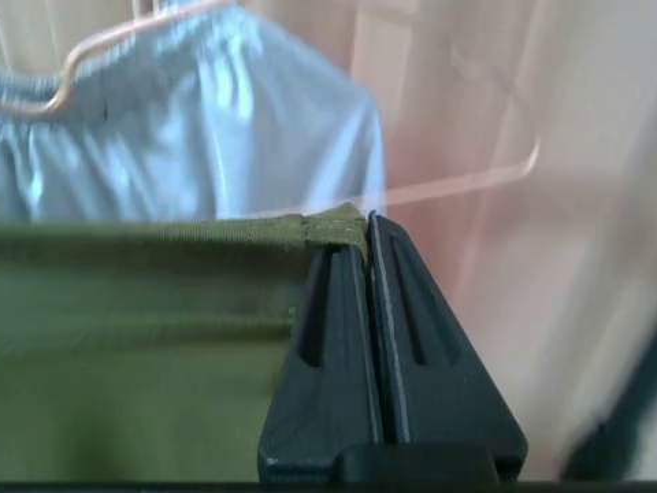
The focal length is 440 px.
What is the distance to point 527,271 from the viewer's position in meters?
0.53

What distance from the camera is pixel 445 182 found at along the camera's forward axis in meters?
0.52

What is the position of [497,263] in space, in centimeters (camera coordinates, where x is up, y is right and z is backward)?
(-2.1, 20.6, -54.0)

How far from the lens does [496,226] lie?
520 mm

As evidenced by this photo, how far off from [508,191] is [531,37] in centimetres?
15.7

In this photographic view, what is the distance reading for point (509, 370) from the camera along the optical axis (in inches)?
23.71

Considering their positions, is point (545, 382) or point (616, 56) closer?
point (616, 56)

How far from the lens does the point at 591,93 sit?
41.8 cm

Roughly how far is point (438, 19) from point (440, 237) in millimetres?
245

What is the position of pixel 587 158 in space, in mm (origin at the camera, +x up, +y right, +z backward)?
(89, 262, -444)

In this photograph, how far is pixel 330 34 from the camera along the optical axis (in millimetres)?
504

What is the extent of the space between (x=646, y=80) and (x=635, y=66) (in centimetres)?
1.6

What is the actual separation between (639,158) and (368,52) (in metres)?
0.30

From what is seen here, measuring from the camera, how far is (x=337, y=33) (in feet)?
1.65

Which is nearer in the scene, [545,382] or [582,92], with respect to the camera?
[582,92]

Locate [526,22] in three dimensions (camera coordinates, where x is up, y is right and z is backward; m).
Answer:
(0.212, 0.187, -0.416)

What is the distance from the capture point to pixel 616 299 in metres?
0.49

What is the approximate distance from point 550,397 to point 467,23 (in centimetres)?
47.3

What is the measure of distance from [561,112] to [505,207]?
0.377 ft

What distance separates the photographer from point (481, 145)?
19.12 inches

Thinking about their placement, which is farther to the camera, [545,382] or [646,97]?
[545,382]
